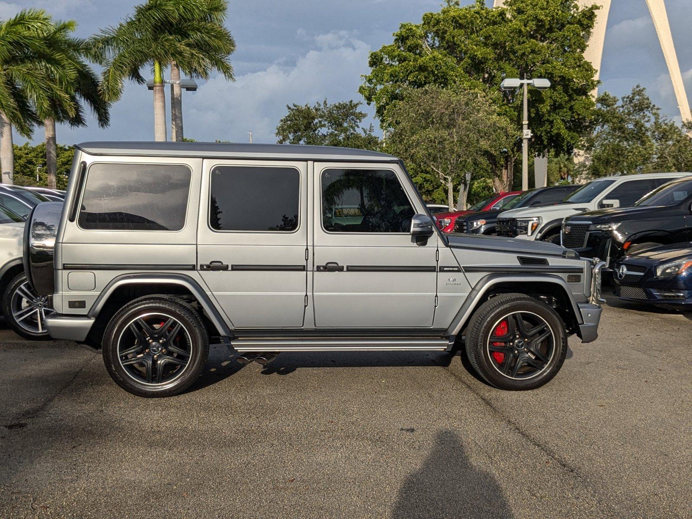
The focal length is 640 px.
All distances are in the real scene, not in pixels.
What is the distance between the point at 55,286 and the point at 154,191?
1085 mm

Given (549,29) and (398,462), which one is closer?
(398,462)

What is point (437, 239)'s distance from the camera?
5.26 metres

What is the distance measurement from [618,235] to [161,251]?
8.16 meters

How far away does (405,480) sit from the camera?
11.9ft

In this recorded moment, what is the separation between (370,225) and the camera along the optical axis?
5.23 metres

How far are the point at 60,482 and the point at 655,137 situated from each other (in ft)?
119

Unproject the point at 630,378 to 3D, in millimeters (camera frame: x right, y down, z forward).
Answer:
(2606, 1090, 5812)

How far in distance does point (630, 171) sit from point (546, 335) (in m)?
31.6

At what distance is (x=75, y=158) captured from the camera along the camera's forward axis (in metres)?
4.98

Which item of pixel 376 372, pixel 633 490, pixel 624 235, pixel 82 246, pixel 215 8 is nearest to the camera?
pixel 633 490

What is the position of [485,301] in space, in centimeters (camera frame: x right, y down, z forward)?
(120, 36, 547)

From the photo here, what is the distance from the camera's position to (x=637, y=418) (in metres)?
4.72

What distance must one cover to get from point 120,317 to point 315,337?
1.56 metres

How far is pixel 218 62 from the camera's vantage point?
25.7 metres

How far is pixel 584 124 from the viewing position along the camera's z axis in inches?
1501

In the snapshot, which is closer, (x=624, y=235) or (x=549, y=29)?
(x=624, y=235)

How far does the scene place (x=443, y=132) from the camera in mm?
27438

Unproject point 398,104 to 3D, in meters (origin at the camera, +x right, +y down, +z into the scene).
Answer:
(2.49, -7.28, 29.89)

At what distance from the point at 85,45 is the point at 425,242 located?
28.2 m

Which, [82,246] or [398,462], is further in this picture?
[82,246]

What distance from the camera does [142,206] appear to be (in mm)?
5035

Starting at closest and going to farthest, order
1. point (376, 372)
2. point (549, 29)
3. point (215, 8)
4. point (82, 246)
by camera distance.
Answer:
point (82, 246)
point (376, 372)
point (215, 8)
point (549, 29)
